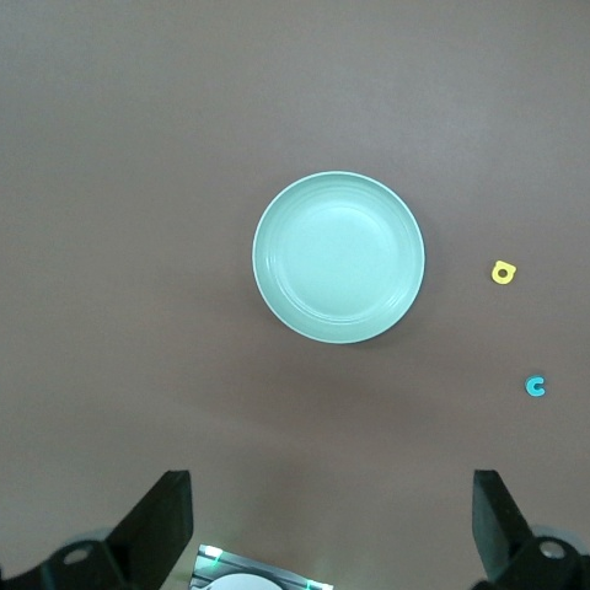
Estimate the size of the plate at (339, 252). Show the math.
Real span ≈ 19.6 cm
Opposite edges: (257, 230), (420, 284)
Apparent span = √((420 − 257)² + (284 − 230)²) = 172 px
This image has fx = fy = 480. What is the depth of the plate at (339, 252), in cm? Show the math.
Distance from the camera = focal length × real span / apparent span = 480 × 19.6 / 172 = 54.7 cm
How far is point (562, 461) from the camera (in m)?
0.60
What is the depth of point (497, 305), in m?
0.57
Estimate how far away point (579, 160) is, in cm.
53.1
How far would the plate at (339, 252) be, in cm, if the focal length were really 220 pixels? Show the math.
Distance from the camera = focal length × real span / apparent span = 220 × 19.6 / 172 = 25.1 cm
